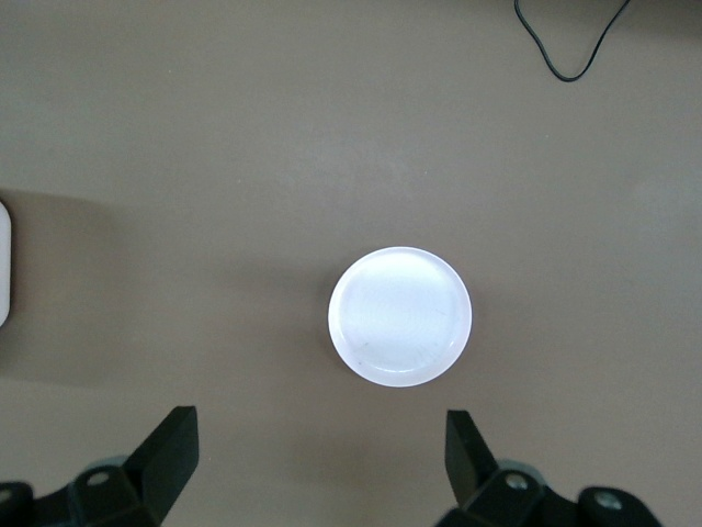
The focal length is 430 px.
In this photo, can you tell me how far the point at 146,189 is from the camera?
1.827 feet

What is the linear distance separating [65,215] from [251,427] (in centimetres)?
38.2

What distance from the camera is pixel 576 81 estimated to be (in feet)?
1.74

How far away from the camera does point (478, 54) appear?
0.53 m

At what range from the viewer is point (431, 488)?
1.946 feet

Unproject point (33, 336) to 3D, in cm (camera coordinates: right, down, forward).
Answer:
(-44.4, 9.9, 58.2)

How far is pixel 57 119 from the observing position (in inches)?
21.63

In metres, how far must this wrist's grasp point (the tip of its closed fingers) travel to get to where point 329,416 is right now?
0.45

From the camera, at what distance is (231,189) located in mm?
555

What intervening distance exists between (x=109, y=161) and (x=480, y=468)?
0.60 m

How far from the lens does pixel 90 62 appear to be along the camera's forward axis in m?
0.54

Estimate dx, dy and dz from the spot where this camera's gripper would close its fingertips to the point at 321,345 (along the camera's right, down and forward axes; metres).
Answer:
(-0.032, 0.048, 0.411)

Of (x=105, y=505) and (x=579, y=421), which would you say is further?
(x=579, y=421)

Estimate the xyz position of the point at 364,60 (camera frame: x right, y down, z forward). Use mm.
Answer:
(14, -258, 534)

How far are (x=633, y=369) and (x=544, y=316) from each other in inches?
5.66

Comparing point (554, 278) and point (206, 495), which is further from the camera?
point (206, 495)

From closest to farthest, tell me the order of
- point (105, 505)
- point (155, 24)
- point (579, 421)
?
point (105, 505), point (155, 24), point (579, 421)

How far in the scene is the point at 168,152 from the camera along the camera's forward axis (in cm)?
55.1

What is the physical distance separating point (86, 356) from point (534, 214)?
63.7cm

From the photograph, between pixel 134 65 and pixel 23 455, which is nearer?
pixel 134 65

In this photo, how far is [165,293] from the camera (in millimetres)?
571

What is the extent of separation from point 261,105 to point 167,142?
0.434ft

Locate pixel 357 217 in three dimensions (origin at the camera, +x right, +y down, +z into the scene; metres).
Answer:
(0.004, -0.062, 0.555)

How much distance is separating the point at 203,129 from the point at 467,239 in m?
0.37

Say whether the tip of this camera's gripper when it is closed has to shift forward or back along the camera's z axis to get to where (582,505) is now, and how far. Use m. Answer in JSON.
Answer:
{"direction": "back", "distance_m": 0.068}

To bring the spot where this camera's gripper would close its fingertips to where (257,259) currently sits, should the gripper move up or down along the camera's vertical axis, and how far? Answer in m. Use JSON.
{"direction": "up", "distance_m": 0.067}

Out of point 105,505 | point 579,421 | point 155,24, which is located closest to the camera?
point 105,505
